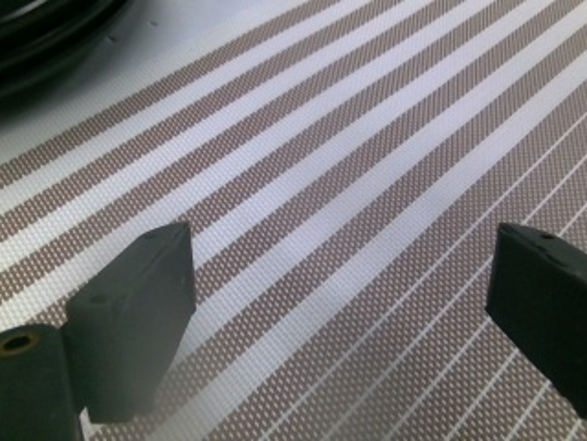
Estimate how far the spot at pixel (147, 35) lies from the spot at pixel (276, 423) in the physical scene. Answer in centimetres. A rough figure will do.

Somewhere around 19 centimetres.

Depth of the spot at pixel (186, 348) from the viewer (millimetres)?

It's 132 millimetres away.

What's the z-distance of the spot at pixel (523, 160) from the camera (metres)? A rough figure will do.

Maybe 0.17 metres.

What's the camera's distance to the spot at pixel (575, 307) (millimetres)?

Around 68 millimetres.

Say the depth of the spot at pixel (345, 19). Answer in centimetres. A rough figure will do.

I'd say 21 centimetres.

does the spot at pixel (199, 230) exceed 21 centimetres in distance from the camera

no

